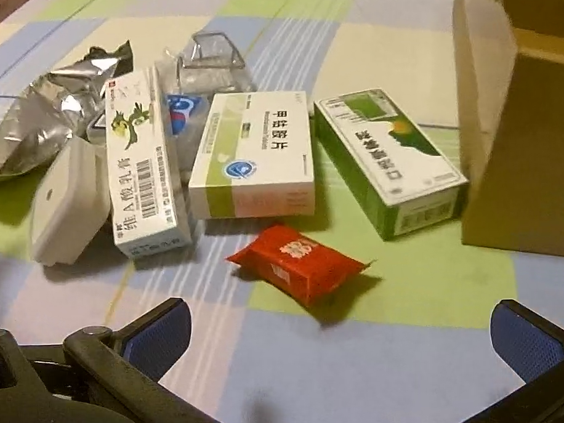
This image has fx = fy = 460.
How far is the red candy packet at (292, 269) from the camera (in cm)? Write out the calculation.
Physical size ≈ 3.0 cm
Edges: (283, 290), (308, 238)
Apparent size = √((308 - 283)² + (290 - 238)²) = 58 px
Distance from the camera = focal length · physical size / apparent size = 460 · 3.0 / 58 = 23.8 cm
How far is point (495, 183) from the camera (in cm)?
22.8
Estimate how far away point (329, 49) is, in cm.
42.4
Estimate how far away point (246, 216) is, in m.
0.257
